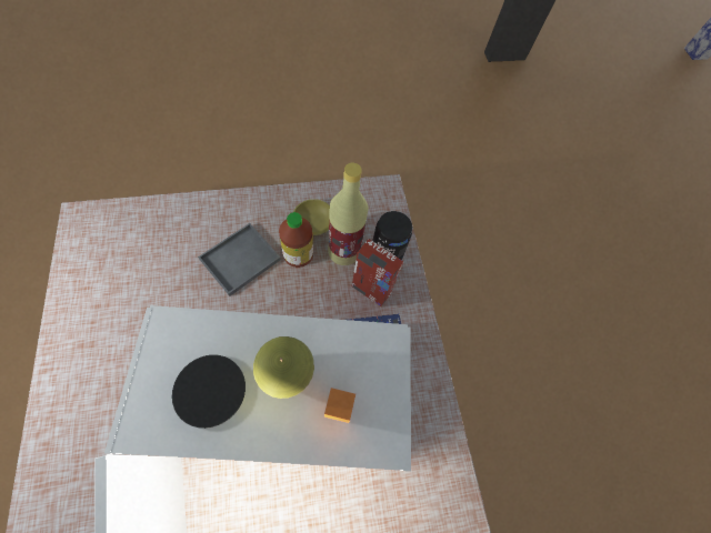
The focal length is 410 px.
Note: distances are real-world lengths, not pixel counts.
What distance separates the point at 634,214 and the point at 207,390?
2.03 meters

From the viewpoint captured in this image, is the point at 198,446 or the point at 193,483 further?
the point at 193,483

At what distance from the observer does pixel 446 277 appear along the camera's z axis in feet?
5.46

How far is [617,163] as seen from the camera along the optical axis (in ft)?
6.56

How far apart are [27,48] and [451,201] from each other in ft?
7.33

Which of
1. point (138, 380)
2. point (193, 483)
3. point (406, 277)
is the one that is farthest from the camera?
point (406, 277)

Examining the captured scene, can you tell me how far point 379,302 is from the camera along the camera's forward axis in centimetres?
90.2

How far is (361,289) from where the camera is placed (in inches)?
35.69

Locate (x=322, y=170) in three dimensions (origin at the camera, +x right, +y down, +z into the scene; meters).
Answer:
(-0.149, -0.436, 1.850)

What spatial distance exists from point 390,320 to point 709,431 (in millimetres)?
1455

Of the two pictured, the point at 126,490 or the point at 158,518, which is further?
the point at 158,518

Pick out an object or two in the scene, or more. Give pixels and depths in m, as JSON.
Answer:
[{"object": "bottle", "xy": [347, 218], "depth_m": 0.777}, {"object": "coaster", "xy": [208, 391], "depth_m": 0.530}, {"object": "cube", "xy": [339, 405], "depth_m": 0.507}]

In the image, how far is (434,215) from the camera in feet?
5.87

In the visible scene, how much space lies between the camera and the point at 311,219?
3.269ft

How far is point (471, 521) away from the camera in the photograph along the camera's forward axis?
2.454ft

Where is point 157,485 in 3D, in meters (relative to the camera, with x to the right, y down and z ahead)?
(-0.302, 0.334, 0.622)

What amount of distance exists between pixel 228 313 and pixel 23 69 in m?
2.25

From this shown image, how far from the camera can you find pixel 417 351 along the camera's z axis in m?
0.88
